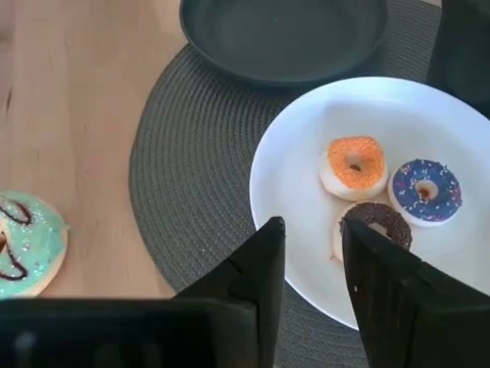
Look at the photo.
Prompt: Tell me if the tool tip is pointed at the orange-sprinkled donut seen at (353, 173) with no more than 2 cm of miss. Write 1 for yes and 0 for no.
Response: 0

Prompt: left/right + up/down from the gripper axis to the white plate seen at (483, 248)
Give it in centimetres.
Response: 12.3 to the right / 6.4 down

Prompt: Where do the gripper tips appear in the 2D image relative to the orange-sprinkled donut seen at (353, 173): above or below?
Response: below

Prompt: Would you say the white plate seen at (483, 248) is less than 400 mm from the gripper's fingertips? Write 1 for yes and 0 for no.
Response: 1

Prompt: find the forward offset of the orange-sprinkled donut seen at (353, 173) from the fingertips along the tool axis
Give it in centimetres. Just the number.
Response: 12.1

